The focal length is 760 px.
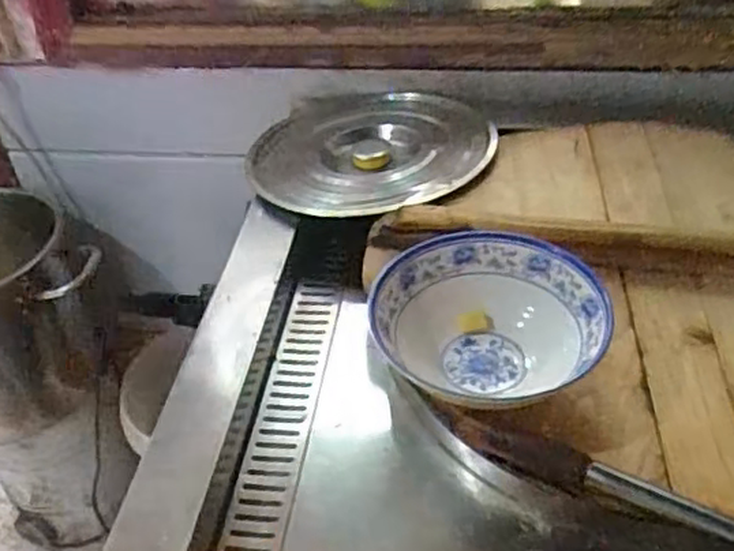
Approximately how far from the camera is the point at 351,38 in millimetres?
1084

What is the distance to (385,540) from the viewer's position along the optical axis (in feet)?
1.970

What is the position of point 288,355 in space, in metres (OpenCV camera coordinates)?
(-0.081, 0.083, 0.791)

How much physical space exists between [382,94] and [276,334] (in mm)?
456

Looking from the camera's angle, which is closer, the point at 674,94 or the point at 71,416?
the point at 674,94

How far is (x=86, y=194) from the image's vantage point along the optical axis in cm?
135.4

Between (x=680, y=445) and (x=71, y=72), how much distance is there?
1.010 meters

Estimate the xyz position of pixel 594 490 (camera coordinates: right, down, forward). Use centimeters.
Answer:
(16.7, 15.8, 56.2)

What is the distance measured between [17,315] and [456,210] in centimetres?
74.6

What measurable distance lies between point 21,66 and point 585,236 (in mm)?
897

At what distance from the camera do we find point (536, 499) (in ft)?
2.091

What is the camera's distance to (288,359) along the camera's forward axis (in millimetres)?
785

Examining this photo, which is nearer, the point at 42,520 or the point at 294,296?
the point at 294,296

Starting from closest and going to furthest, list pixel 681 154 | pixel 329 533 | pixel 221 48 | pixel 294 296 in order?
pixel 329 533 → pixel 294 296 → pixel 681 154 → pixel 221 48

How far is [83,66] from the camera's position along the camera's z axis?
116.7 centimetres

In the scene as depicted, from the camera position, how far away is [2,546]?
1.554m

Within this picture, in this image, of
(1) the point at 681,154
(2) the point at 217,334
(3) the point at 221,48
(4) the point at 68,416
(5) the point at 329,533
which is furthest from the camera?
(4) the point at 68,416

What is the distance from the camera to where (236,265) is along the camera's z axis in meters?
0.827

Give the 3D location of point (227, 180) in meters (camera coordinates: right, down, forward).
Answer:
(-0.230, -0.156, 1.253)

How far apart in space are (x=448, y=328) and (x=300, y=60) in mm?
592

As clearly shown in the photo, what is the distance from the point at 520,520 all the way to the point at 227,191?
32.10 inches

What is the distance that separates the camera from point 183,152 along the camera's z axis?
1.215 meters

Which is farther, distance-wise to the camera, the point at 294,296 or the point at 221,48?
the point at 221,48
